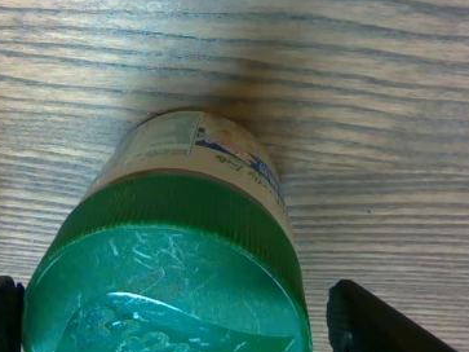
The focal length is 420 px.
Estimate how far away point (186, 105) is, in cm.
16.0
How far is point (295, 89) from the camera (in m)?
0.154
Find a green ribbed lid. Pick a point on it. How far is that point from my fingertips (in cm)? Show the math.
Where the fingertips would meet: pixel (184, 299), depth ≈ 9.5 cm
Green ribbed lid: pixel (164, 295), depth ≈ 8.2 cm
Forward = object depth - fingertip depth = 8.2 - 9.5 = -1.3 cm
Right of the fingertips ≈ -0.4 cm
Down from the fingertips ≈ -0.5 cm
Straight-line distance = √(forward² + right² + down²) = √((-1.3)² + (-0.4)² + (-0.5)²) = 1.4 cm
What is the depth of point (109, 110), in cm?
16.4
